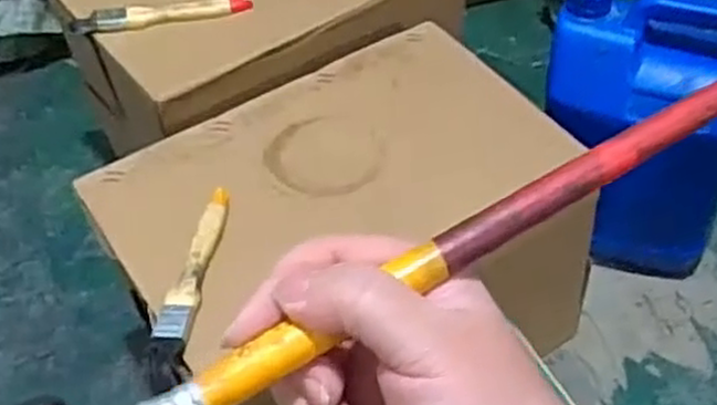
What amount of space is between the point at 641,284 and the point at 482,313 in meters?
0.651

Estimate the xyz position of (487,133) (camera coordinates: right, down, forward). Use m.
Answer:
(0.102, -0.054, 0.660)

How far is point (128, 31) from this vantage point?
0.813 m

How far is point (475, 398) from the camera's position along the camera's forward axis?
0.238 meters

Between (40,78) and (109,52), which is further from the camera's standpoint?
(40,78)

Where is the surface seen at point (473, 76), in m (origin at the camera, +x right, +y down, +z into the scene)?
(0.098, -0.106, 0.717)

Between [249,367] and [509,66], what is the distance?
2.905 ft

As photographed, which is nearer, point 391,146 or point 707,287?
point 391,146

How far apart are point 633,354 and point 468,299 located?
0.611m

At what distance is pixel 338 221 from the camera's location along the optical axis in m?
0.629

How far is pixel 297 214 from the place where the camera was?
2.110 ft

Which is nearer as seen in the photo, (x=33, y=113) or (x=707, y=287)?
(x=707, y=287)

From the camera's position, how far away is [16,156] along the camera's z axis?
3.425 ft

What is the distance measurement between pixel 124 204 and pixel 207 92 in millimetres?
156

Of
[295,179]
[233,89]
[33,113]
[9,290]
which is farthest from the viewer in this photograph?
[33,113]

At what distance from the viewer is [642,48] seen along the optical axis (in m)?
0.724

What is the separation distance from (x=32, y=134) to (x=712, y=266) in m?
0.800

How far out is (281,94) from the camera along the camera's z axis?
746 millimetres

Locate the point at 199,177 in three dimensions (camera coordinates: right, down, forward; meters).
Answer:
(-0.124, -0.019, 0.684)

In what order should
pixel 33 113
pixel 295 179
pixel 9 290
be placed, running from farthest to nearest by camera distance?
pixel 33 113 > pixel 9 290 > pixel 295 179

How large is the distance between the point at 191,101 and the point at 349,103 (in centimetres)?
14.9

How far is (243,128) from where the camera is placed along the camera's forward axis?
2.372 feet

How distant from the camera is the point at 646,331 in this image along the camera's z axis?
2.701 ft
